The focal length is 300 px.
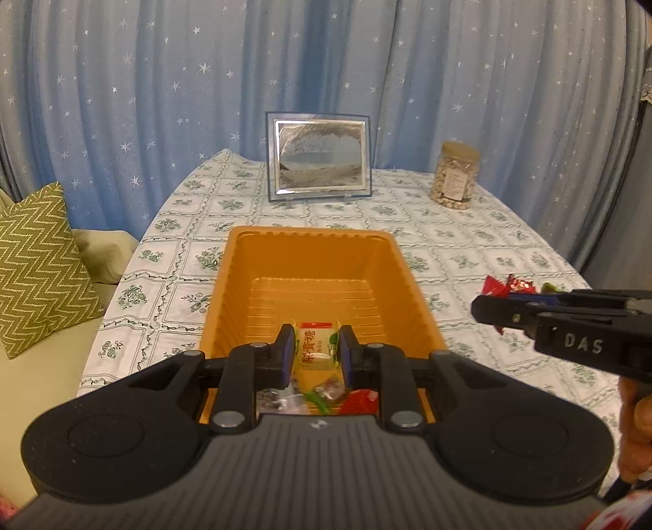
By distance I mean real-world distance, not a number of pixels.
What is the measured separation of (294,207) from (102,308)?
64.6cm

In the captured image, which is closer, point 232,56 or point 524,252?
point 524,252

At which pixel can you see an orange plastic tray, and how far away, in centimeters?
[318,261], 40.3 centimeters

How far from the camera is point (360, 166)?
605 mm

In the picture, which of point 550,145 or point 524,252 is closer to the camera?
point 524,252

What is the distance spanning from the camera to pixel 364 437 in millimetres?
55

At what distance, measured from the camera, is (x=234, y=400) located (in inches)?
2.66

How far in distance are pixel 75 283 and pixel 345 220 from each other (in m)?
0.734

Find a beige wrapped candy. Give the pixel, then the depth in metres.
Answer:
[316,347], 0.142 metres

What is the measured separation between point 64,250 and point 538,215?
1781 millimetres

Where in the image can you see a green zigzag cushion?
(37, 265)

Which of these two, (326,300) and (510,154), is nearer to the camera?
(326,300)

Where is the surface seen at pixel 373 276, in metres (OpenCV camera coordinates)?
(0.075, 0.025, 0.405)

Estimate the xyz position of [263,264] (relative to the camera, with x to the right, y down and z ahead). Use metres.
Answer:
(-0.072, 0.008, 0.395)

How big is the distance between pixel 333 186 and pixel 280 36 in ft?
1.466

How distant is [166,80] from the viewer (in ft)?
2.126

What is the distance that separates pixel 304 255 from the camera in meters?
0.397

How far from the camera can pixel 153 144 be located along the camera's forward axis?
754 mm

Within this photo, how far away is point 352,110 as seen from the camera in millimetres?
734

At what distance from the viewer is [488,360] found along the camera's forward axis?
31.3 centimetres
